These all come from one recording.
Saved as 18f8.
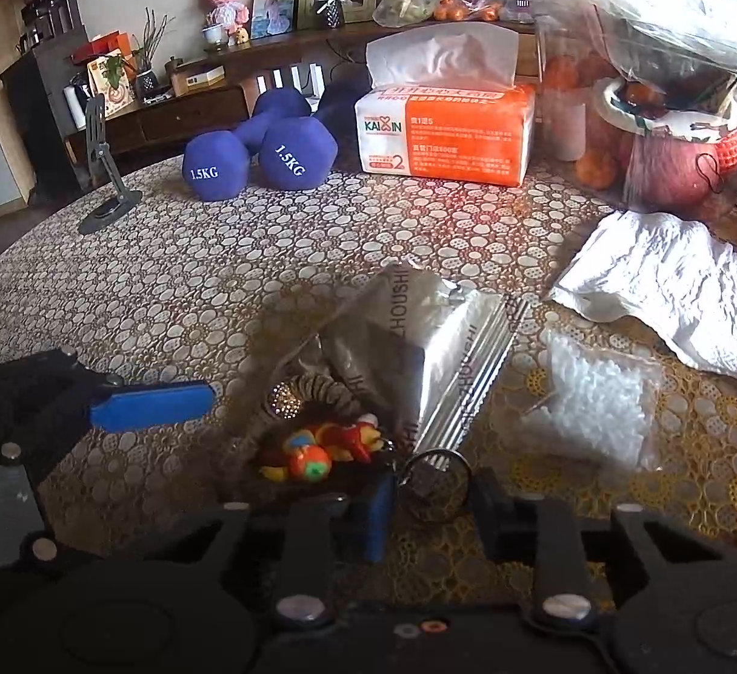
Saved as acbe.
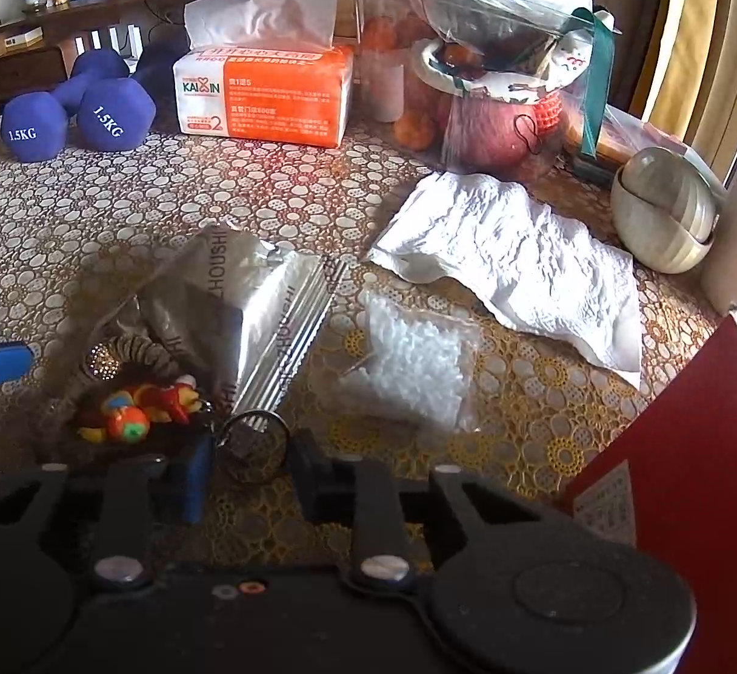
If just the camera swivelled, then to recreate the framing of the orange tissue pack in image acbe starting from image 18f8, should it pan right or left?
right
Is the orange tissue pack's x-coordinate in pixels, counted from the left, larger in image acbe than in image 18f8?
no
